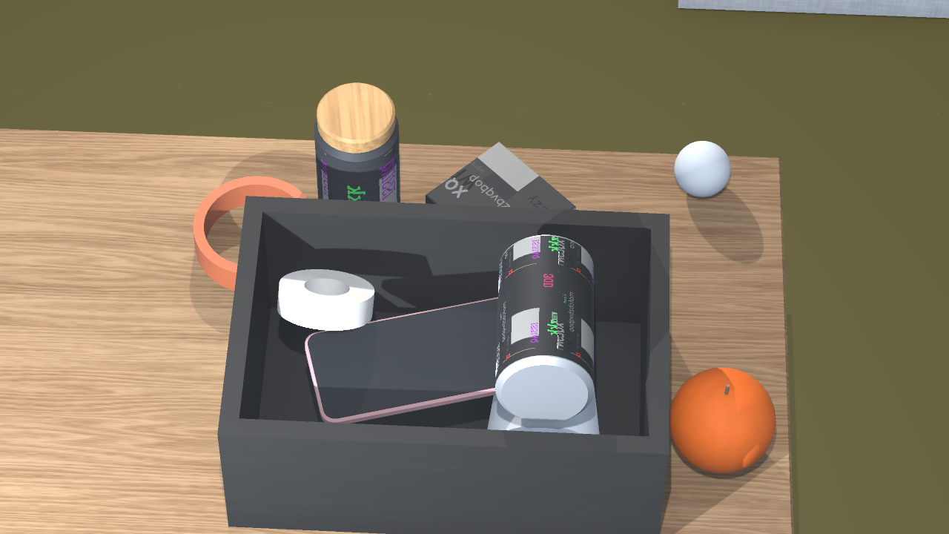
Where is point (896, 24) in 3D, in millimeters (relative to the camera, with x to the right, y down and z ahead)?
(530, -304, 3429)

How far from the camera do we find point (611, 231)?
75.71 inches

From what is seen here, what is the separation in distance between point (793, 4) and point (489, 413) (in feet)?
5.148

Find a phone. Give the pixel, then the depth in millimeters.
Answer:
(405, 363), 1884 millimeters

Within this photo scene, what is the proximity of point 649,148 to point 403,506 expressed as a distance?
58.50 inches

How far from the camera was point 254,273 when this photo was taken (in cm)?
189.1

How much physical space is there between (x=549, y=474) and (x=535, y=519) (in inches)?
2.38

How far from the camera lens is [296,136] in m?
3.313

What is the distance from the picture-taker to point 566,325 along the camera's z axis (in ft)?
5.977

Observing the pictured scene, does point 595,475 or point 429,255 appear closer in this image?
point 595,475

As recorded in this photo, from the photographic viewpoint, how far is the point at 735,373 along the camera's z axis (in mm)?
1914

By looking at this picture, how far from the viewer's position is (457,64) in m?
3.383

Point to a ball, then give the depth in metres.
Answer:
[702,168], 2.054 metres

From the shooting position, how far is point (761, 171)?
2.102 meters

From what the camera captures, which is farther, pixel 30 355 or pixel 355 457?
pixel 30 355

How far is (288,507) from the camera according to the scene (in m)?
1.886

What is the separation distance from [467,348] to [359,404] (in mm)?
86

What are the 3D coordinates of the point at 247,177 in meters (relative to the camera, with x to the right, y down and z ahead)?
(-0.172, -0.068, 2.062)
